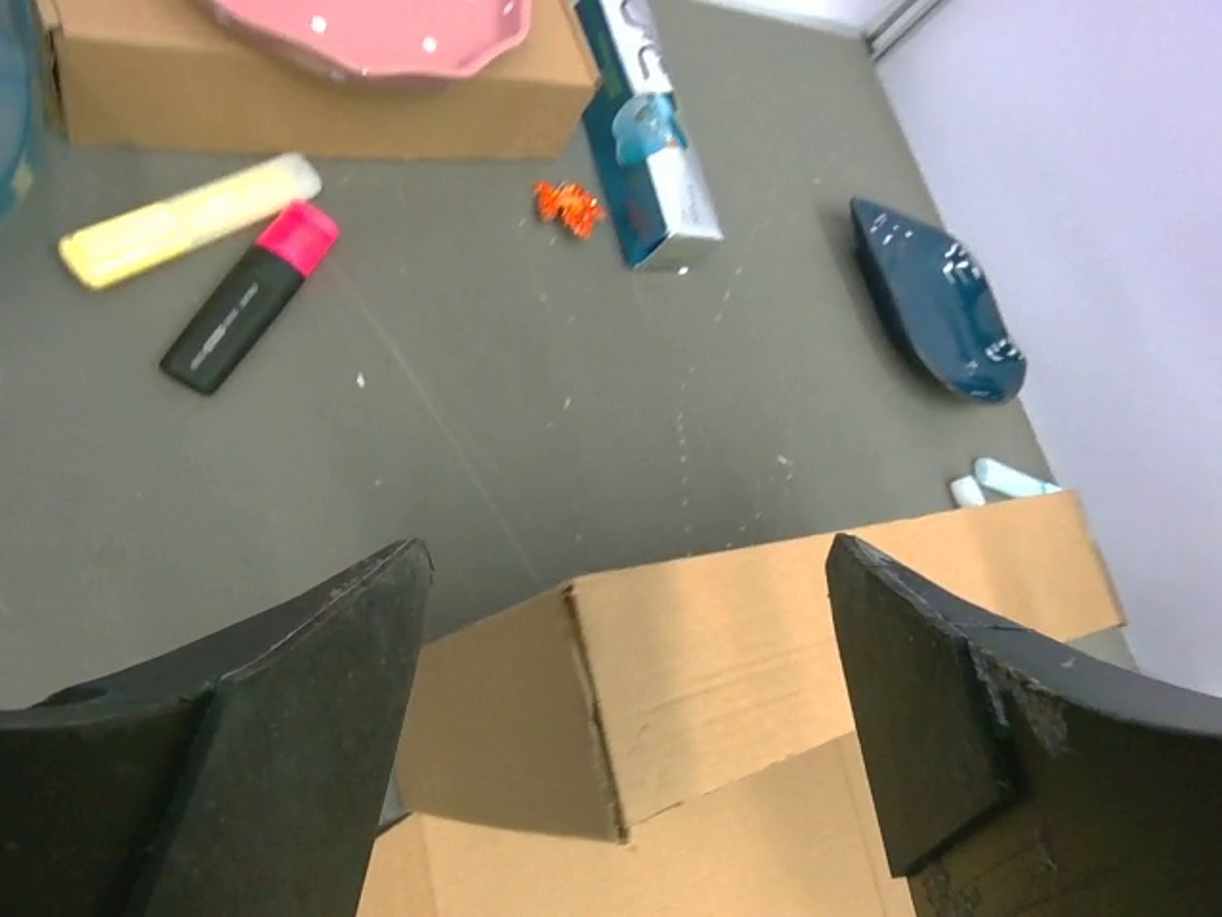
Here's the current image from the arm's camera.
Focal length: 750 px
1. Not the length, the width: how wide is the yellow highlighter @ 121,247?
2.4 cm
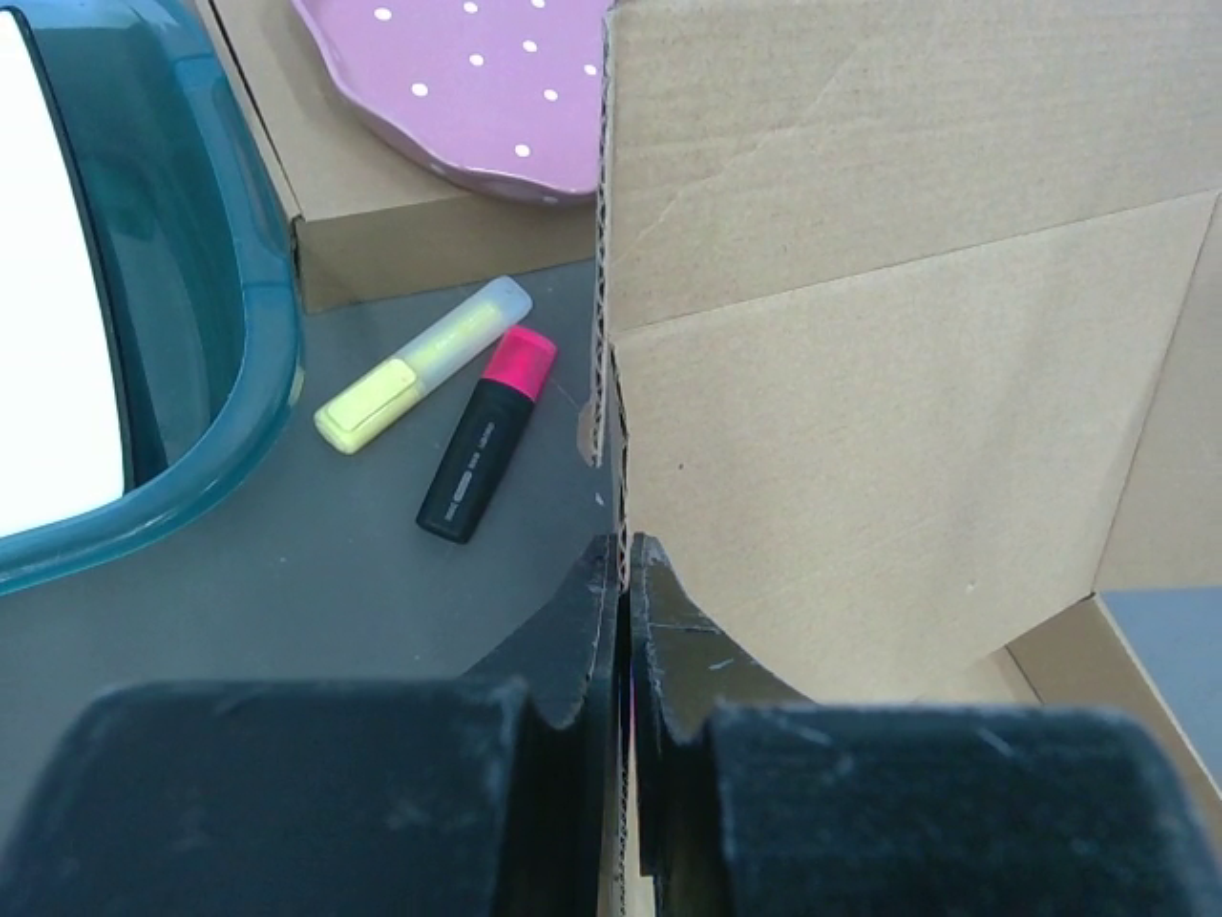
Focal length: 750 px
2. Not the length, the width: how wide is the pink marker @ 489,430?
2.6 cm
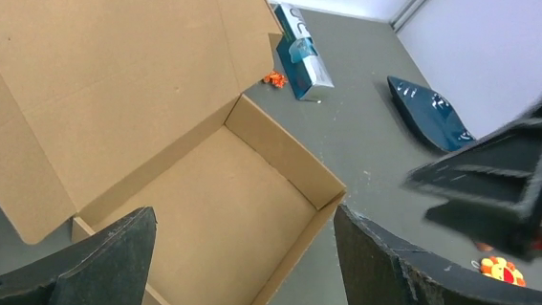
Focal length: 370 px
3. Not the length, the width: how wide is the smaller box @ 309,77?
6.1 cm
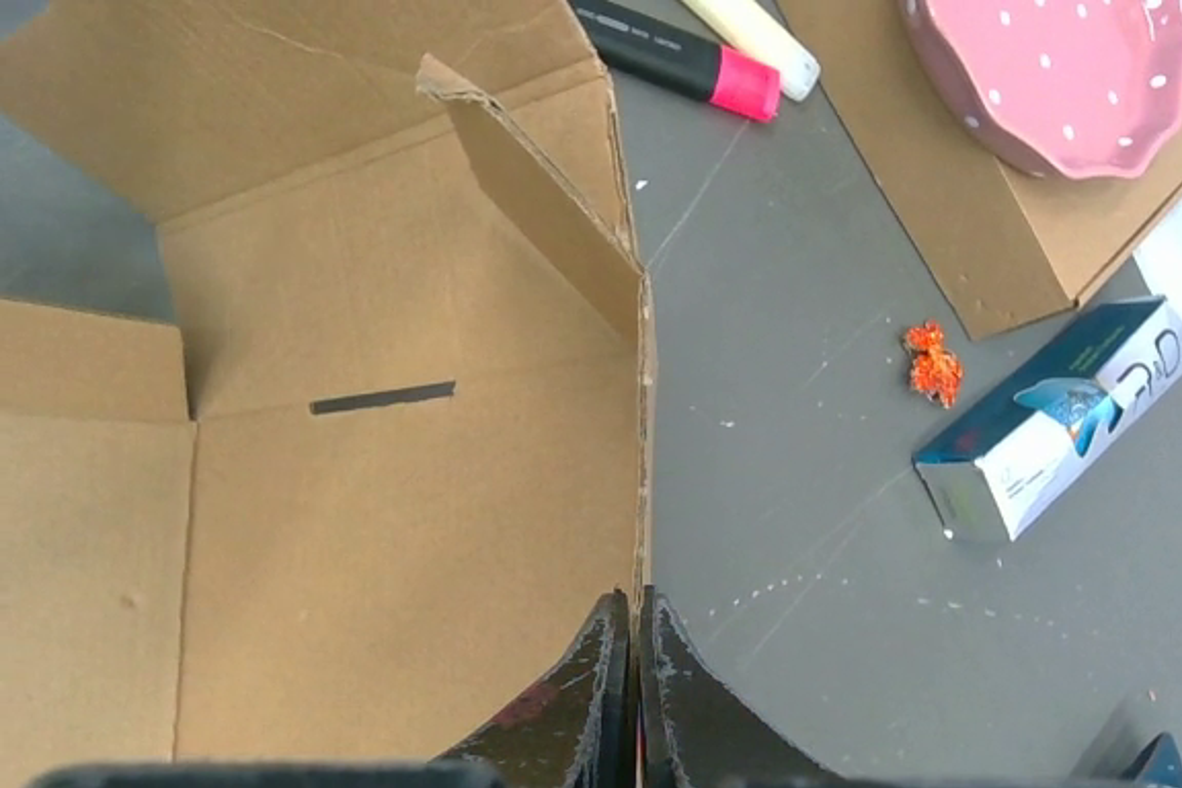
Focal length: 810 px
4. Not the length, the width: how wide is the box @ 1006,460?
6.5 cm
